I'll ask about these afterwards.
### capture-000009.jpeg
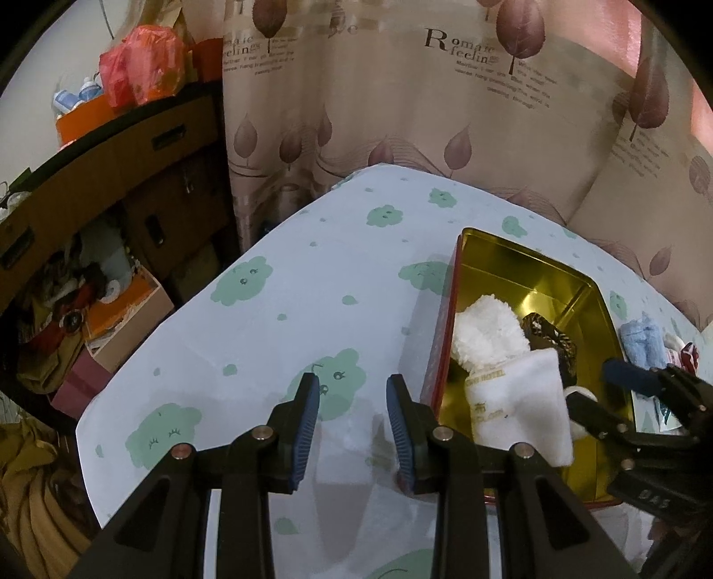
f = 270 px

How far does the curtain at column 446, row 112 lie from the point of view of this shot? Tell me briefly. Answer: 14.6in from the camera.
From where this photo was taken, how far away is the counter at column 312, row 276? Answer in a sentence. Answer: It's 9.8in away.
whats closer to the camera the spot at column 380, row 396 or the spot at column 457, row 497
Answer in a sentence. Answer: I'd say the spot at column 457, row 497.
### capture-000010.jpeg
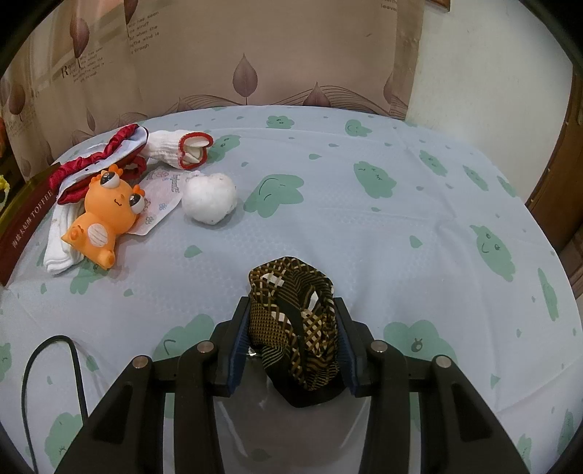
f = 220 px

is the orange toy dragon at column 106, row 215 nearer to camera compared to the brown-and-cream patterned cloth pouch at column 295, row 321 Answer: no
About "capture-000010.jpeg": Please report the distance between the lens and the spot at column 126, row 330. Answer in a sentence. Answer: The camera is 4.2in from the spot at column 126, row 330.
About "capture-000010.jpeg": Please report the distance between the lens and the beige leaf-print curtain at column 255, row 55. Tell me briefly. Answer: About 11.7in from the camera.
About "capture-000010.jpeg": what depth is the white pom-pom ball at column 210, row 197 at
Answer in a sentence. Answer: The white pom-pom ball at column 210, row 197 sits about 5.9in away.
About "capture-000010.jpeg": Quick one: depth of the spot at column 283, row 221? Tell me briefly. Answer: About 6.7in from the camera.
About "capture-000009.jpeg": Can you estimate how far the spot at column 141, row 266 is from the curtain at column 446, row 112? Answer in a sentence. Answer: It's about 33.9in.
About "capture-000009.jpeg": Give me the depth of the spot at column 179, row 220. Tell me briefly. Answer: Roughly 23.3in.
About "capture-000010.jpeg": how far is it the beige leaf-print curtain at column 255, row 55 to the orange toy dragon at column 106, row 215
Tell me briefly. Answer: approx 15.0in
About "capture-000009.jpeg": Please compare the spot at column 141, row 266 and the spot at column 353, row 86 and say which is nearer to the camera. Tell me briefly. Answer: Looks like the spot at column 353, row 86.
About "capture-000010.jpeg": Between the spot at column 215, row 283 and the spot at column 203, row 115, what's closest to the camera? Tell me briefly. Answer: The spot at column 215, row 283, it seems.
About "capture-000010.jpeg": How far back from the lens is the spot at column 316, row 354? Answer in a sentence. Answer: That's 3.4in.
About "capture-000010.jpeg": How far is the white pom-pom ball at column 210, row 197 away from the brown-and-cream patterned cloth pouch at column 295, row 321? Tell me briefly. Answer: About 4.1in apart.
